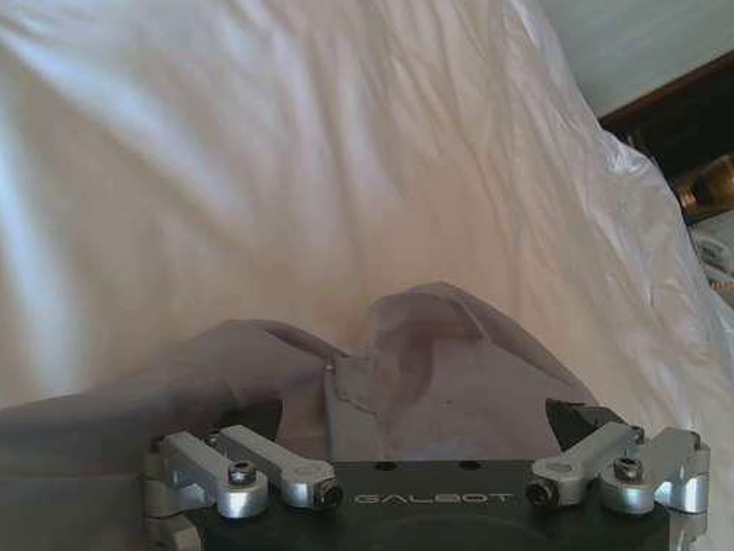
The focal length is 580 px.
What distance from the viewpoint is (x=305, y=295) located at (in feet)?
0.921

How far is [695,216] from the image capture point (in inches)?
92.59

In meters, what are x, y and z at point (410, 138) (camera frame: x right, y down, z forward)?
(0.033, -0.102, 0.430)

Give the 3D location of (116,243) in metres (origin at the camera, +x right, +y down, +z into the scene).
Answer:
(-0.089, -0.011, 0.207)

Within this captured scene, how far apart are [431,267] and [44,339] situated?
0.258m

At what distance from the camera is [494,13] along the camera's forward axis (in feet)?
2.816

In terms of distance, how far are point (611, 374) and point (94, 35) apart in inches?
23.04

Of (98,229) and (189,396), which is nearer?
(189,396)

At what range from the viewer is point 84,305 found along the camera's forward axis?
18.8 cm

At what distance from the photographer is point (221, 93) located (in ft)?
0.925

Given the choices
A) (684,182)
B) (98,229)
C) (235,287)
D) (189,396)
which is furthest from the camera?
(684,182)

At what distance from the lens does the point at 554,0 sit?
3097 millimetres

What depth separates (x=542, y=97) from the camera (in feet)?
2.966

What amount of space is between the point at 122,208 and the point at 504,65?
719 mm

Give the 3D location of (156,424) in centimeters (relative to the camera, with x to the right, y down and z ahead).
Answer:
(-6.2, 4.4, 17.2)

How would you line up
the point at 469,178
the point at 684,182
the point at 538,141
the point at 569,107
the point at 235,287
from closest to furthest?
the point at 235,287 → the point at 469,178 → the point at 538,141 → the point at 569,107 → the point at 684,182

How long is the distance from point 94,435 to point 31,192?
8.6 cm

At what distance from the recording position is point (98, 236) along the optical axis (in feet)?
0.666

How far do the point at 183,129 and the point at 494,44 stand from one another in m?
0.636

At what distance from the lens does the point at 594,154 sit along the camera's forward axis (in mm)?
1188

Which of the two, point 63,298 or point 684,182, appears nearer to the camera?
point 63,298

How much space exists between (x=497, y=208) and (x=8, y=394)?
1.438 feet

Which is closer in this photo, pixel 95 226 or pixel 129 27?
pixel 95 226
